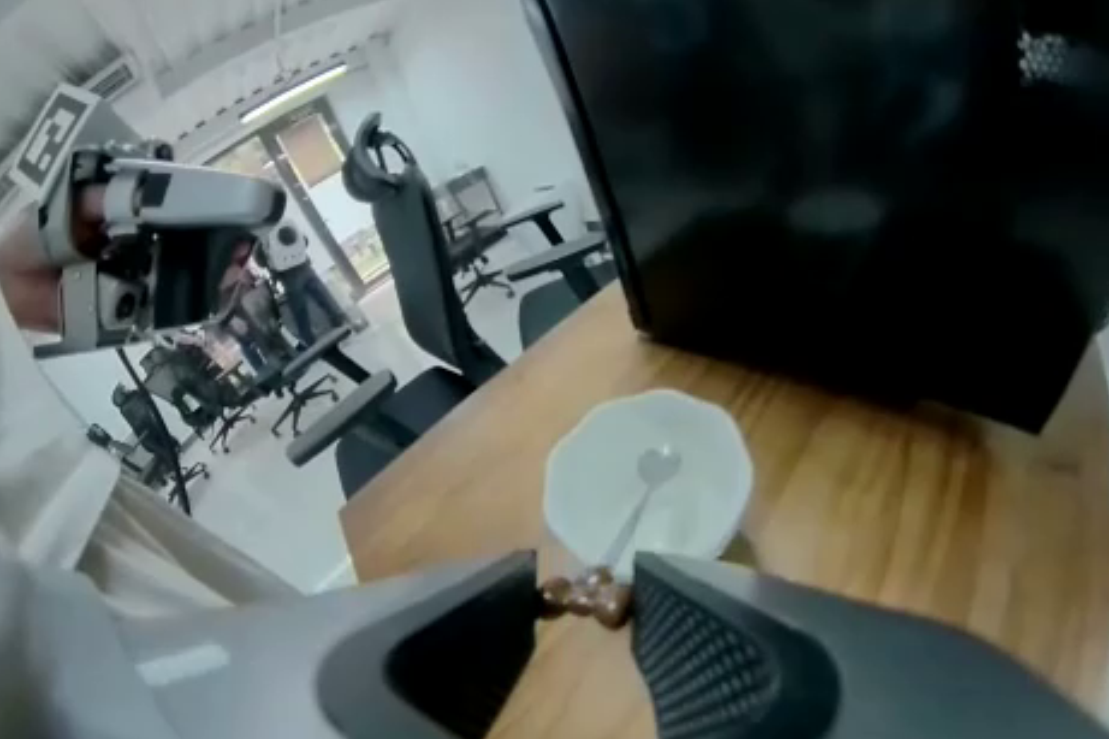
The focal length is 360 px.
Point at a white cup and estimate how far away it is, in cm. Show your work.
Location: (701, 444)
Edge pixels: (542, 491), (752, 464)
Size in pixels = sqrt((752 - 542)**2 + (491 - 464)**2) = 212 px
True size ~ 10.4 cm
Distance from the camera = focal length * true size / size in pixels = 360 * 10.4 / 212 = 17.7 cm
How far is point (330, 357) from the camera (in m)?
1.007
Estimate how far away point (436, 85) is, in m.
2.955
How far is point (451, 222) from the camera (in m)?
2.987
